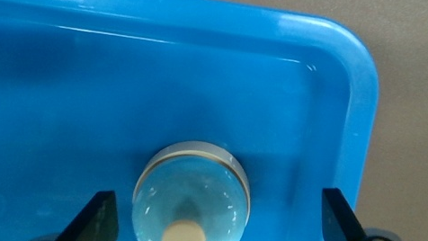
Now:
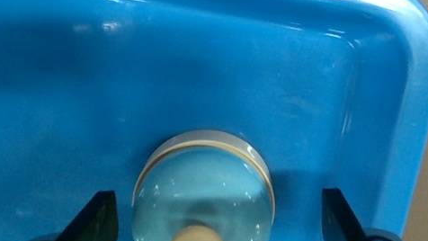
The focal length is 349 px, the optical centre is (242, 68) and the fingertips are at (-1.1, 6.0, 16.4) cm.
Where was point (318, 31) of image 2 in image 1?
[281, 57]
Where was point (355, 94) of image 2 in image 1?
[314, 108]
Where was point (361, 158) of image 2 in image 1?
[319, 161]
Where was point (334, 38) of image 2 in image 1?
[295, 62]
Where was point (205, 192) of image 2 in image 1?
[191, 193]
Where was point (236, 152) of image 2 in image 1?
[217, 159]
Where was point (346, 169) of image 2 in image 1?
[309, 169]
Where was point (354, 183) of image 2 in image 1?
[315, 180]
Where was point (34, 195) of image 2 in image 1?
[51, 199]
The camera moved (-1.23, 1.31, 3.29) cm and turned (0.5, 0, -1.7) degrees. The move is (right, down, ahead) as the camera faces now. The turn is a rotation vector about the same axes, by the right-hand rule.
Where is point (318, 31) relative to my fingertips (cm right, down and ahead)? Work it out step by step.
Same point in image 1: (281, 57)
Lens distortion: small
Without the rotation = (281, 57) rotated by (-0.5, 0, 1.7) degrees = (281, 61)
Shift in x = 281 - 318 = -37 px
Pixels from centre = 281 - 242 = 39 px
Depth = (focal length * move right - pixels from centre * move ahead) / shift = (349 * (-1.23) - 39 * 3.29) / (-37) = (-429.27 - 128.31) / (-37) = -557.58 / (-37) = 15.1 cm
Right of the camera = (x - centre x) * depth / focal length = (318 - 242) * 15.1 / 349 = 3.3 cm
Down from the camera = (y - centre y) * depth / focal length = (31 - 68) * 15.1 / 349 = -1.6 cm
From the fingertips = (right, down, depth) - fingertips = (3.3, -1.6, 15.1) - (-1.1, 6.0, 16.4) = (4.4, -7.6, -1.3) cm
Would the fingertips close on that exact spot? no
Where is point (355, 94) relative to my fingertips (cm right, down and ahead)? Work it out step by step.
Same point in image 1: (314, 108)
Lens distortion: small
Without the rotation = (314, 108) rotated by (-0.5, 0, 1.7) degrees = (313, 113)
Shift in x = 313 - 355 = -42 px
Pixels from centre = 313 - 242 = 71 px
Depth = (focal length * move right - pixels from centre * move ahead) / shift = (349 * (-1.23) - 71 * 3.29) / (-42) = (-429.27 - 233.59) / (-42) = -662.86 / (-42) = 15.8 cm
Right of the camera = (x - centre x) * depth / focal length = (355 - 242) * 15.8 / 349 = 5.1 cm
Down from the camera = (y - centre y) * depth / focal length = (94 - 68) * 15.8 / 349 = 1.2 cm
From the fingertips = (right, down, depth) - fingertips = (5.1, 1.2, 15.8) - (-1.1, 6.0, 16.4) = (6.2, -4.8, -0.6) cm
Would the fingertips close on that exact spot? no
